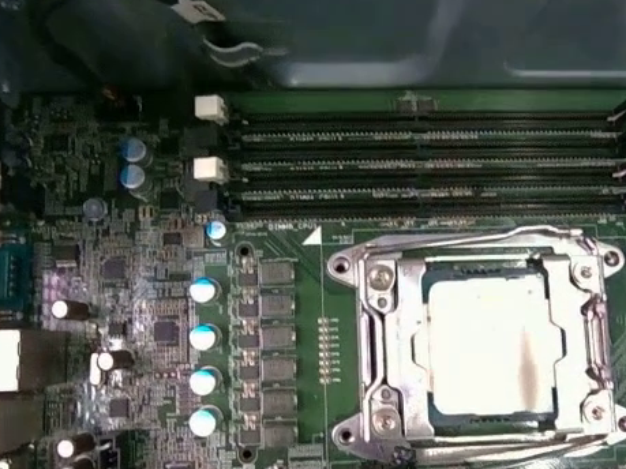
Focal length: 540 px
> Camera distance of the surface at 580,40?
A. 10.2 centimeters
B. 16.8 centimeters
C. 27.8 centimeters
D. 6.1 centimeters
B. 16.8 centimeters
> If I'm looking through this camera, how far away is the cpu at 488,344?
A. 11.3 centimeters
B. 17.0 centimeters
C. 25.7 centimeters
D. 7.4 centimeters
B. 17.0 centimeters
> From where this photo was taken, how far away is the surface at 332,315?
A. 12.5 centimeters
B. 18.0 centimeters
B. 18.0 centimeters
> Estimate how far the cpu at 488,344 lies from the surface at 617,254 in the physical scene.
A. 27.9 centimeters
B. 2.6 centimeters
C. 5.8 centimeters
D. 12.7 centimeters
C. 5.8 centimeters
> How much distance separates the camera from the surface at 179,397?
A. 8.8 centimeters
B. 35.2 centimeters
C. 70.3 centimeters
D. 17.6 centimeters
D. 17.6 centimeters
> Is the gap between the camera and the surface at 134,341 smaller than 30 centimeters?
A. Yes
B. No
A. Yes
